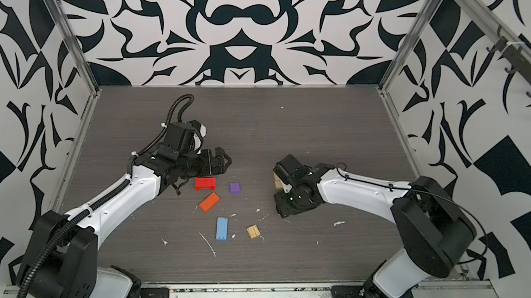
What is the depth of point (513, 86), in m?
0.725
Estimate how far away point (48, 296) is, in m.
0.417
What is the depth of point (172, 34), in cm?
110.4
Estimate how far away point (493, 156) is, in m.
0.791
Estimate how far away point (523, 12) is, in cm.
70.5
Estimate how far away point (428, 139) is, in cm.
101.9
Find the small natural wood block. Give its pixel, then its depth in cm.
(254, 232), 85.9 cm
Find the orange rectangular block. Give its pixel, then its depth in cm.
(212, 199), 92.4 cm
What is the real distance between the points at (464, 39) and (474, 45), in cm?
4.4
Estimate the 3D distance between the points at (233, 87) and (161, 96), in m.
0.291
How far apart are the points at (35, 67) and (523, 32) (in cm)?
126.6
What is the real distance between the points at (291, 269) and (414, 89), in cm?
75.6
